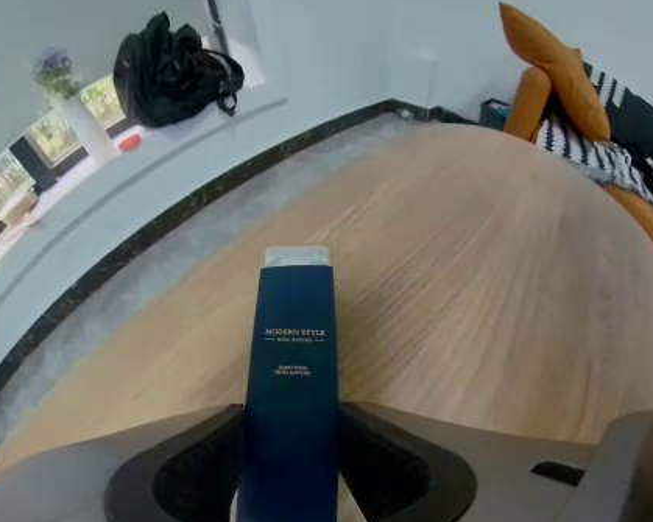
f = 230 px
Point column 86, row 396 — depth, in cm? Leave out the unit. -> 10.3
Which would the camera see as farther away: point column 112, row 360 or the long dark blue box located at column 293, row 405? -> point column 112, row 360
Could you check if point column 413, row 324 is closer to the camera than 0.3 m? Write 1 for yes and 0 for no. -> 1
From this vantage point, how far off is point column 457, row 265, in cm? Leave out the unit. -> 17.2
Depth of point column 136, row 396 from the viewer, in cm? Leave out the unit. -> 11.0
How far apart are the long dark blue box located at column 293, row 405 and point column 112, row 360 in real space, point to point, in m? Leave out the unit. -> 0.151
